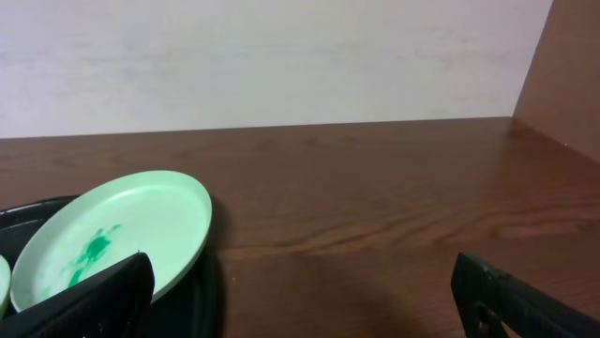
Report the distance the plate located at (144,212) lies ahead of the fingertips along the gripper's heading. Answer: 21.7 cm
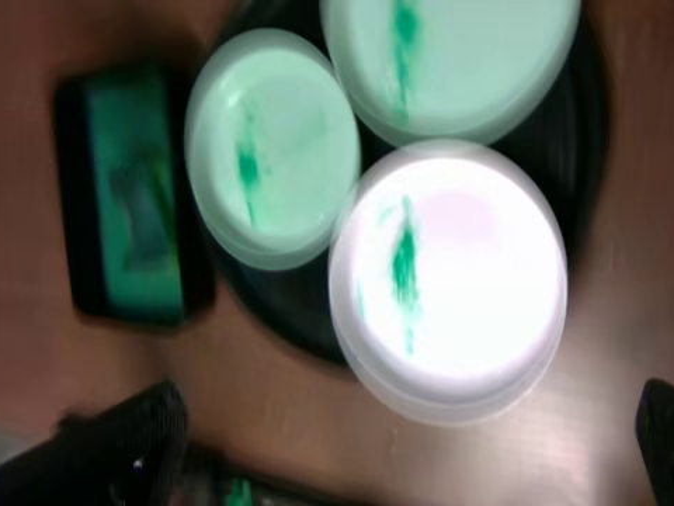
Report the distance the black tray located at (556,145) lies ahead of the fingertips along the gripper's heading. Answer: 22.6 cm
